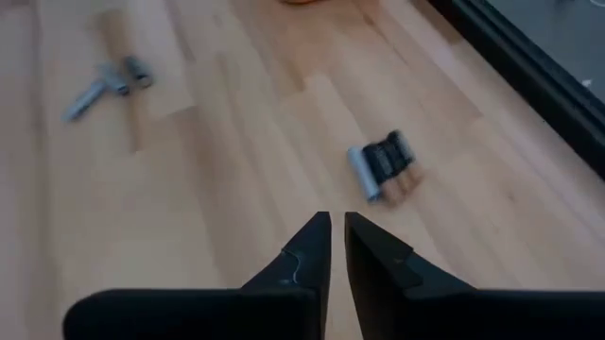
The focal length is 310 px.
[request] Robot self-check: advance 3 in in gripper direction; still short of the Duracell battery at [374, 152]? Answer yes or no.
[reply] yes
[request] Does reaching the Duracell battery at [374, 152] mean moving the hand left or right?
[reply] right
